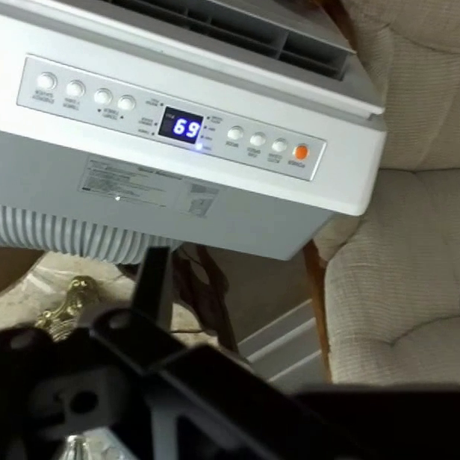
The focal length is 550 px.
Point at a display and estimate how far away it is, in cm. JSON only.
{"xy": [179, 128], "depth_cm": 53.9}
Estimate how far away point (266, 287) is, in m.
1.809
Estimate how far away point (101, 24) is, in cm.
50.6
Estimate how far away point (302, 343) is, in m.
1.795
